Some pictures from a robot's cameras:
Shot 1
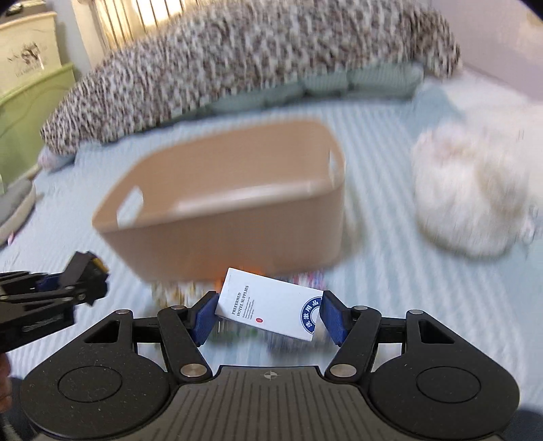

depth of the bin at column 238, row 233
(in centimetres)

22.5

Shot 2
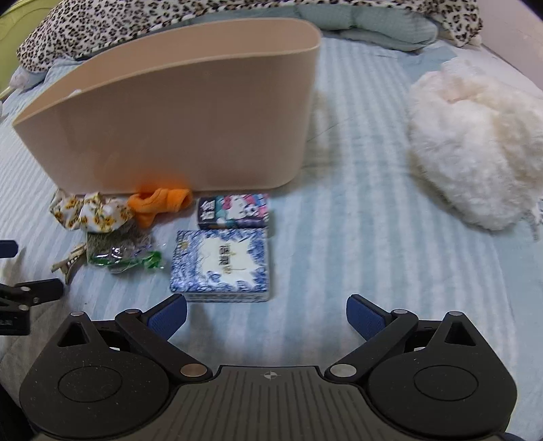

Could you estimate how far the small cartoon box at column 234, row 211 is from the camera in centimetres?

17.7

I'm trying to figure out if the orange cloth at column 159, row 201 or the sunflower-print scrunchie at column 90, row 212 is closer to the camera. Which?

sunflower-print scrunchie

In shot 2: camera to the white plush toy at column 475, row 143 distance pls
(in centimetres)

14.8

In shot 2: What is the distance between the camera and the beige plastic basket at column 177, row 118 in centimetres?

13.6

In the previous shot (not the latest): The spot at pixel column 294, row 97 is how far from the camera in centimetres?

71.2

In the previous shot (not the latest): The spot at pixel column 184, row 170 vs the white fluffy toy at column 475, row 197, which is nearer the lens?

white fluffy toy at column 475, row 197

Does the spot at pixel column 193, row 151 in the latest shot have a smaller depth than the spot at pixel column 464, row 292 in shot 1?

yes

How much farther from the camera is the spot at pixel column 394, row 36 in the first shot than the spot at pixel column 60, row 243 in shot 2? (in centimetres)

26.4

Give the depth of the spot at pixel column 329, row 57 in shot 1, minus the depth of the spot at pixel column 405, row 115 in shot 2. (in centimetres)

24.8

